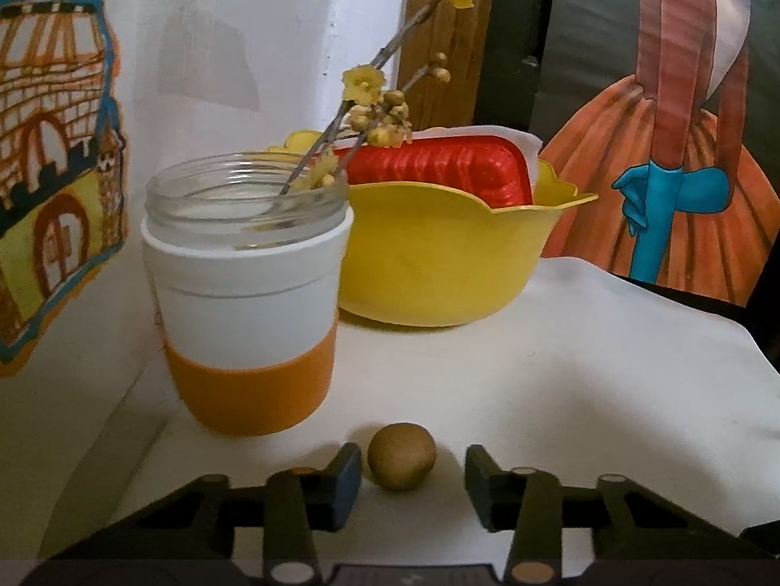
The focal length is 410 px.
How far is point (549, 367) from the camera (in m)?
0.248
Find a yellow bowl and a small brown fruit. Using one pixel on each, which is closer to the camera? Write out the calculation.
Yellow bowl: pixel (437, 258), depth ≈ 19.8 cm
Small brown fruit: pixel (402, 463), depth ≈ 15.3 cm
Comparison: 15.3 < 19.8
Answer: small brown fruit
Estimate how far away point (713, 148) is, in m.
0.497
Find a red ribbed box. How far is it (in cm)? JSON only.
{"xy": [453, 167], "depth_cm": 20.7}
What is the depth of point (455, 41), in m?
0.292
